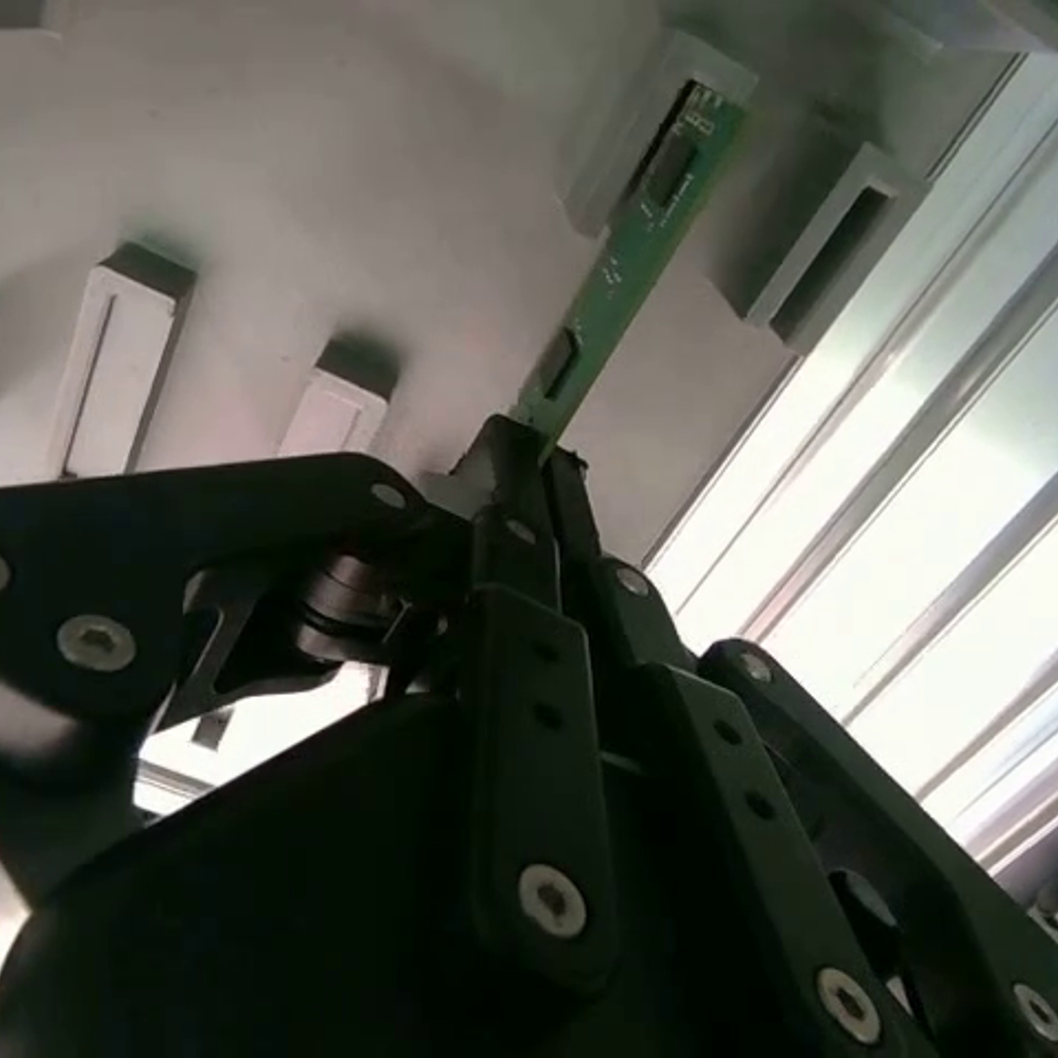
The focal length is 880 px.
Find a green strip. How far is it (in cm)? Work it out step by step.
Position in the image: (649, 230)
Edge pixels: (541, 431), (721, 97)
Apparent span = √((721 − 541)² + (431 − 97)²) = 379 px
Real span ≈ 6.4 cm
Distance = focal length × real span / apparent span = 880 × 6.4 / 379 = 14.9 cm
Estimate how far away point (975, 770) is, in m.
0.256
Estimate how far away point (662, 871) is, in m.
0.084
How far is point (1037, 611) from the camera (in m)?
0.225
